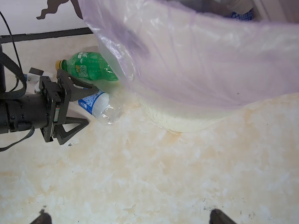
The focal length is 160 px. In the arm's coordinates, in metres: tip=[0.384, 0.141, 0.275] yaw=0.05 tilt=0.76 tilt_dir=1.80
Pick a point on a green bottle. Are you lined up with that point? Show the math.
Green bottle: pixel (90, 66)
Where the gripper would land if lowered straight down: (148, 188)
Gap right in the image ≈ -0.118 m
Gap up in the image ≈ 0.245 m
Image right, in the arm's axes = (cos(yaw), sin(yaw)) = (cos(0.05), sin(0.05)) = (0.999, 0.050)
Image up, in the arm's axes = (-sin(yaw), cos(yaw)) = (-0.050, 0.999)
Move = gap right * image right + gap up * image up = -0.118 * (0.999, 0.050) + 0.245 * (-0.050, 0.999) = (-0.130, 0.239) m
Target = tip + move = (0.384, 0.141) + (-0.130, 0.239) = (0.254, 0.380) m
Distance to move = sqrt((-0.130)^2 + 0.239^2) = 0.272 m
Lined up (within 0.02 m)? 0.272 >= 0.02, so no
